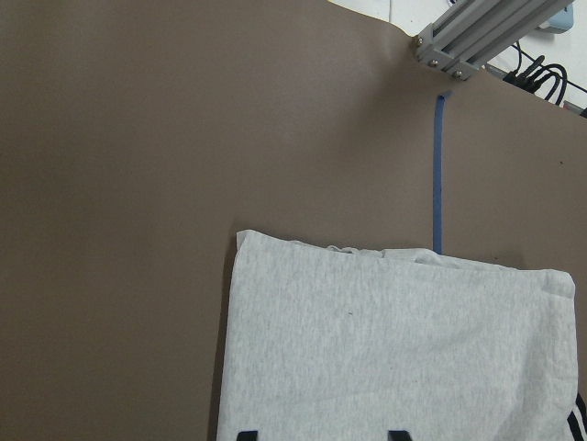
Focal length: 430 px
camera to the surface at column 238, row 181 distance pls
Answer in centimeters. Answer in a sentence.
The depth of the surface at column 238, row 181 is 33 centimeters.
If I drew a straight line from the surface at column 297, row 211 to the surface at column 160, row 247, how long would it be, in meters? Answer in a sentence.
The estimated distance from the surface at column 160, row 247 to the surface at column 297, row 211 is 0.11 meters.
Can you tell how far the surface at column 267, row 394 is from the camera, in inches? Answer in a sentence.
From where the picture was taken, the surface at column 267, row 394 is about 12 inches away.
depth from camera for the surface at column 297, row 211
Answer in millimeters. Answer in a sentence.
The camera is separated from the surface at column 297, row 211 by 342 millimeters.
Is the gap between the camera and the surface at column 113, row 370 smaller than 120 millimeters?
No
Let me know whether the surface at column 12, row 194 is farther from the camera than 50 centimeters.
No
